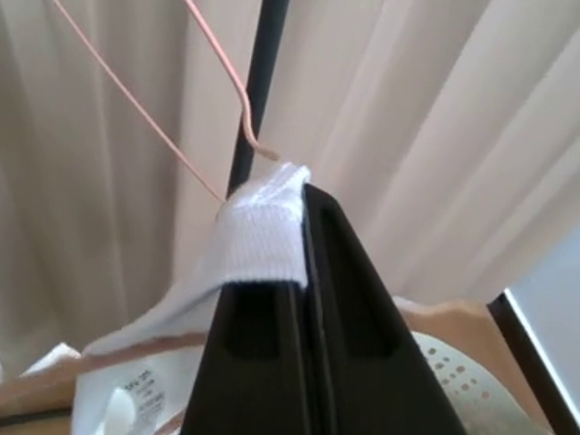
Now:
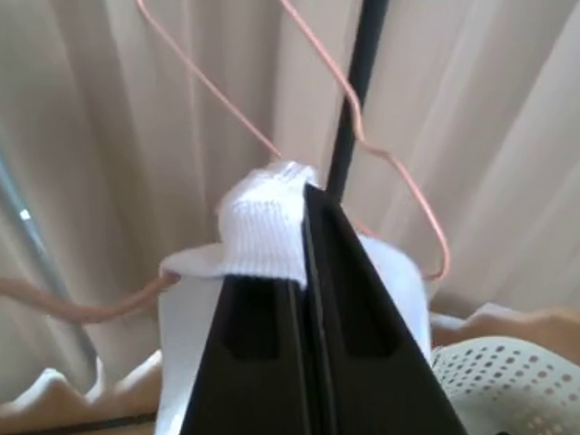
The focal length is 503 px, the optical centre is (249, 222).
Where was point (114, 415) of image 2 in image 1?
[10, 412]
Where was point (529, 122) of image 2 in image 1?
[435, 127]
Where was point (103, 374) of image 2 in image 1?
[1, 370]
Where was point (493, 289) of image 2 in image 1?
[400, 282]
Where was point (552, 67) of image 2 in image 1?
[458, 76]
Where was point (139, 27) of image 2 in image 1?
[33, 0]
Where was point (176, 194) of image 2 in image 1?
[79, 182]
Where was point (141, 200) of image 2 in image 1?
[39, 188]
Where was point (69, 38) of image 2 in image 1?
out of view
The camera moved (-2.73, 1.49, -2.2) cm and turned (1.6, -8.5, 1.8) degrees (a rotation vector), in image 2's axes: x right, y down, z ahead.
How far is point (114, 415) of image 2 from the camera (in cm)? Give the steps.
In image 1: (10, 412)
Lens distortion: small
Without the rotation = (10, 412) rotated by (-1.6, 8.5, -1.8) degrees = (100, 423)
Parallax in x = 100 - 114 = -14 px
Pixels from centre = 100 - 249 = -149 px
Depth = (focal length × move right - pixels from centre × move ahead) / parallax = (503 × (-2.73) - (-149) × (-2.2)) / (-14) = (-1373.19 - 327.8) / (-14) = -1700.99 / (-14) = 121.5 cm
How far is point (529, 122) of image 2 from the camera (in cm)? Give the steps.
In image 1: (435, 127)
Lens distortion: small
Without the rotation = (435, 127) rotated by (-1.6, 8.5, -1.8) degrees = (521, 128)
Parallax in x = 521 - 529 = -8 px, too small to triangulate
Depth by eye ≈ 82.5 cm
